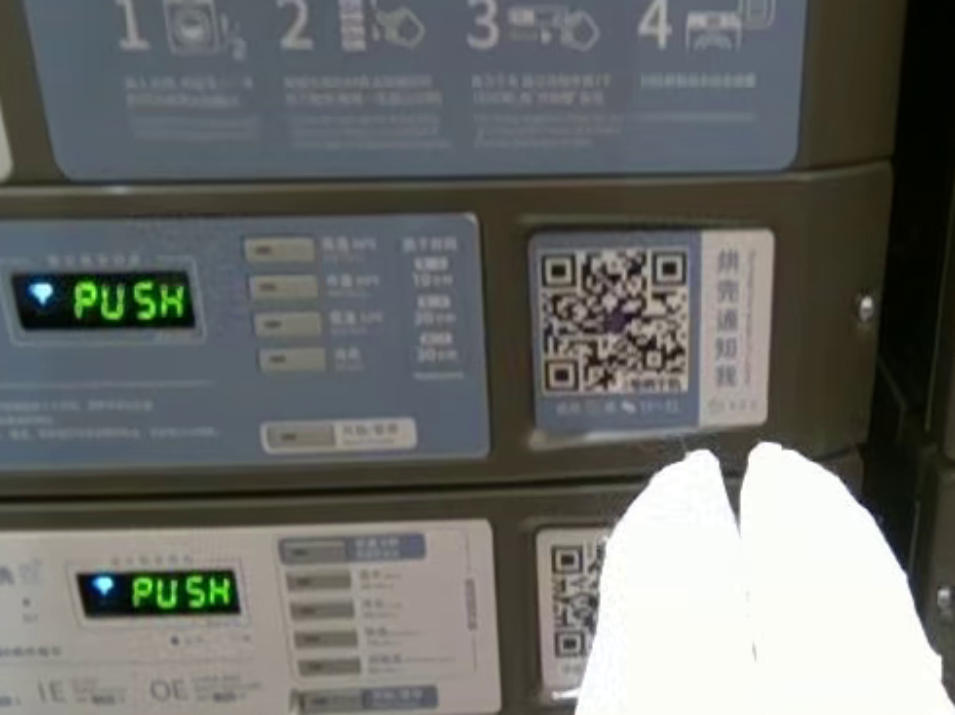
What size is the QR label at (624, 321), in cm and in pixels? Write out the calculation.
Actual span ≈ 6.4 cm
Edge pixels: (538, 323), (690, 320)
Apparent span = sqrt((690 - 538)^2 + (323 - 320)^2) = 152 px
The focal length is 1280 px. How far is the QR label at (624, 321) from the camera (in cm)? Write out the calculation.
Depth = focal length * actual span / apparent span = 1280 * 6.4 / 152 = 53.9 cm
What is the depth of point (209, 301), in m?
0.511
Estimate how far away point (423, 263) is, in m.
0.511
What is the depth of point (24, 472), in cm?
54.1
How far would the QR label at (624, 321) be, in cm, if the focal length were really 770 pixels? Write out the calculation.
Depth = focal length * actual span / apparent span = 770 * 6.4 / 152 = 32.4 cm
